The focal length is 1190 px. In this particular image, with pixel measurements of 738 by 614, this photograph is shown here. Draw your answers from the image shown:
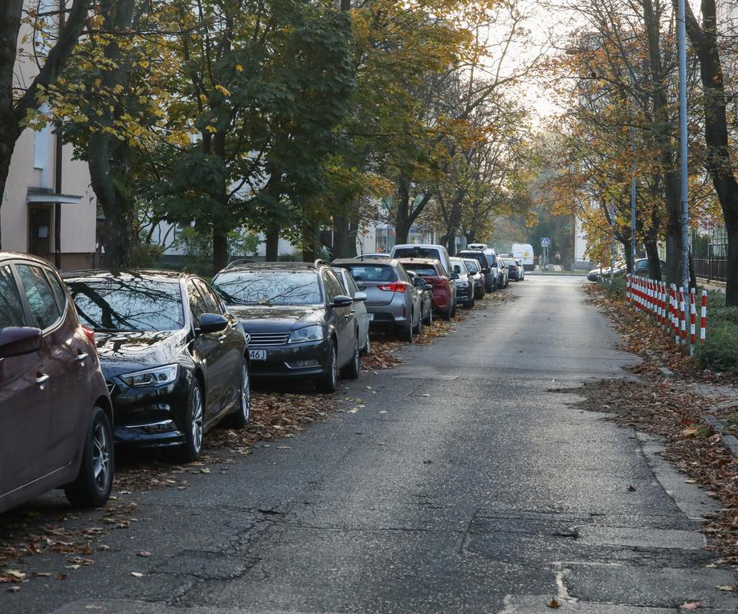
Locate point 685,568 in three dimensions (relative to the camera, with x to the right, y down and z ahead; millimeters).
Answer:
(1685, 1394, 6367)

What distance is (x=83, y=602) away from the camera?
217 inches

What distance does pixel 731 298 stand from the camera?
2772 centimetres

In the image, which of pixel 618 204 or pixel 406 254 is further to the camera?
pixel 618 204

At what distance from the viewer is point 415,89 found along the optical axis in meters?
39.8

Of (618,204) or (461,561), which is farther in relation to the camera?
(618,204)

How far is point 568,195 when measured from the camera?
174 feet

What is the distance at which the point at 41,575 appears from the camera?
19.6ft

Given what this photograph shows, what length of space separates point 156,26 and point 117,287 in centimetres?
1320

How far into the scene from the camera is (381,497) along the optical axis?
8305 millimetres

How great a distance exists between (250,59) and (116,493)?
46.6 feet

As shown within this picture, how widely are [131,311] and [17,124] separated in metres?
4.62

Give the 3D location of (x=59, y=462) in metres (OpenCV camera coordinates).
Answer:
(-1.80, 0.91, 6.96)

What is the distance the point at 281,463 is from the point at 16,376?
3760mm

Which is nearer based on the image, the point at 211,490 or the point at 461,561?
the point at 461,561

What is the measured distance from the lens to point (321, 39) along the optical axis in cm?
2143

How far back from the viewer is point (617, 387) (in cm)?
1621

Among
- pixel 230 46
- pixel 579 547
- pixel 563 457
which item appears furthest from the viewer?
pixel 230 46

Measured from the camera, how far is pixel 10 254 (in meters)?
7.10

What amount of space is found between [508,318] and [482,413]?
72.9ft

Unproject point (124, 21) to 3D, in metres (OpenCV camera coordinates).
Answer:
(-3.56, -4.16, 17.37)

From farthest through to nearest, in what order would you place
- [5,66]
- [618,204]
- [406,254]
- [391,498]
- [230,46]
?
[618,204] > [406,254] > [230,46] > [5,66] > [391,498]

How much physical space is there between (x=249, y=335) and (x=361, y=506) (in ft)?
21.8
